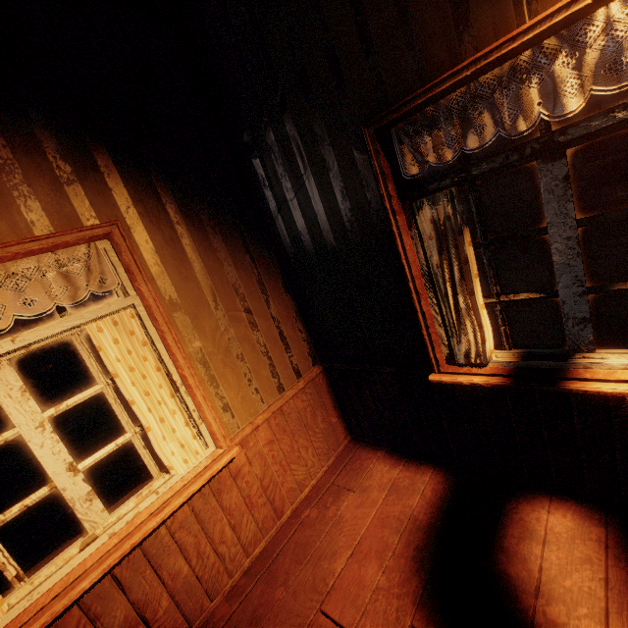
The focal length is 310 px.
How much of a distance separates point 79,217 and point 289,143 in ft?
4.56

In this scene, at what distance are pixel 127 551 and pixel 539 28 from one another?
3.01 meters

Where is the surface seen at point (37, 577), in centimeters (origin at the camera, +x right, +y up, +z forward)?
(-133, -127, 151)

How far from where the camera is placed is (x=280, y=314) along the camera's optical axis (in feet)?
8.82

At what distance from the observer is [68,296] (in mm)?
1620

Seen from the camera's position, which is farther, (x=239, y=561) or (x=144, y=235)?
(x=239, y=561)

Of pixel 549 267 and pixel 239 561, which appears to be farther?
pixel 549 267

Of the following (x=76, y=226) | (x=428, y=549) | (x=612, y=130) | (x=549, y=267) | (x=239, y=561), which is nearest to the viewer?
(x=612, y=130)

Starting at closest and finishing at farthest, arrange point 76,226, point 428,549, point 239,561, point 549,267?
point 76,226 → point 428,549 → point 239,561 → point 549,267

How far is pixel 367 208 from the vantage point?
2.04 meters

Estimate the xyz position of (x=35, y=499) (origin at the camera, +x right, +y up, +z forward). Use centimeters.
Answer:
(-136, -91, 154)

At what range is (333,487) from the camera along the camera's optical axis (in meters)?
2.65

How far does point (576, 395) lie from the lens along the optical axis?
1.69 metres

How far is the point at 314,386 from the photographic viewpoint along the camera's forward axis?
285cm

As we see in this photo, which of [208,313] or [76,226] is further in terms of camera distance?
[208,313]

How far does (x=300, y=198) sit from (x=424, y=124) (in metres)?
1.01

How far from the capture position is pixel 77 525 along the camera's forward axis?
16.7ft

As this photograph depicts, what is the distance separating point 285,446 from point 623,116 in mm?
2682

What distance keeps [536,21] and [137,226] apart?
7.08 feet

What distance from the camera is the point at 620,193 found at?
4246mm

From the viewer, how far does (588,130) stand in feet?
4.10

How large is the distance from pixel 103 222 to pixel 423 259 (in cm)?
189

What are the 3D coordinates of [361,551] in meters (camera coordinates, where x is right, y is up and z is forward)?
(0.31, -1.56, 2.05)
